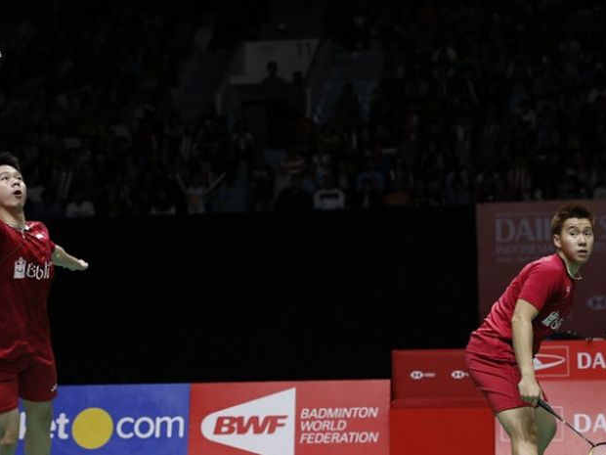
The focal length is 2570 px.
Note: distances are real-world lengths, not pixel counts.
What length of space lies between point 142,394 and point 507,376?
6295mm

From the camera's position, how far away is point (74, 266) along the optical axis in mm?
14508

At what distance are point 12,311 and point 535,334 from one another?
8.75 feet

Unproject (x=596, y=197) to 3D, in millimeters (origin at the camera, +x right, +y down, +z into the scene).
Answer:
(2969, -306, 25988)

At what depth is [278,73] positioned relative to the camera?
3715cm

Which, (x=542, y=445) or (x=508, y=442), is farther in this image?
(x=508, y=442)

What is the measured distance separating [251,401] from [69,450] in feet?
4.42

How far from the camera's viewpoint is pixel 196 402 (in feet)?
60.8

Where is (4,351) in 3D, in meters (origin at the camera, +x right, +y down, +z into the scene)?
(-1.52, 0.63, 13.07)

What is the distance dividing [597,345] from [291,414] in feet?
8.18

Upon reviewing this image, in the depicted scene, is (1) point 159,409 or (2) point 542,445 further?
(1) point 159,409

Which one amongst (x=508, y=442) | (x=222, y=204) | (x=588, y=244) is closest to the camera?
(x=588, y=244)

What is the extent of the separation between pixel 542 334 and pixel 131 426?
627cm

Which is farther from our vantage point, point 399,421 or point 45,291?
point 399,421

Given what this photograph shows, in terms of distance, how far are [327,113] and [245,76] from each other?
2447mm

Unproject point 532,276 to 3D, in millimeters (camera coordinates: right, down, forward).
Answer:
(1098, 234, 12315)

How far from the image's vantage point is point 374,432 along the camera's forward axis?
59.6ft

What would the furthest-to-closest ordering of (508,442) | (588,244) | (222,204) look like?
(222,204) > (508,442) > (588,244)

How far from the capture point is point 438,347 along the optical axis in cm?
2510

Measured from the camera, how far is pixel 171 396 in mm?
18518

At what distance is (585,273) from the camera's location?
2474 cm

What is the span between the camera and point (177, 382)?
26.4m

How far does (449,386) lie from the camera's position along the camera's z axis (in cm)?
1953
